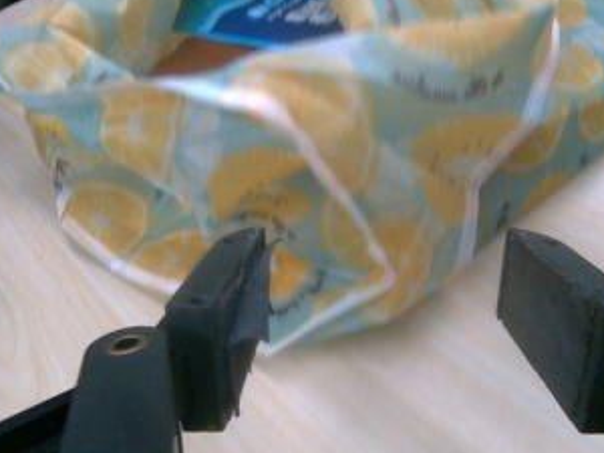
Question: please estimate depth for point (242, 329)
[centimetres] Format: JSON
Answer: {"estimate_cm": 7.8}

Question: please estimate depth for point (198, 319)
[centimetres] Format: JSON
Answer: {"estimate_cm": 6.8}

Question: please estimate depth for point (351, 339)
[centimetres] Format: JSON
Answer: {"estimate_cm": 18.8}

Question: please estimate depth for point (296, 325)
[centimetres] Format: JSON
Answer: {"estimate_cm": 18.3}

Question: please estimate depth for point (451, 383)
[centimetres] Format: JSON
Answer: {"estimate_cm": 16.6}

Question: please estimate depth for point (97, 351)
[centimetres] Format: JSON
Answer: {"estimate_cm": 6.6}

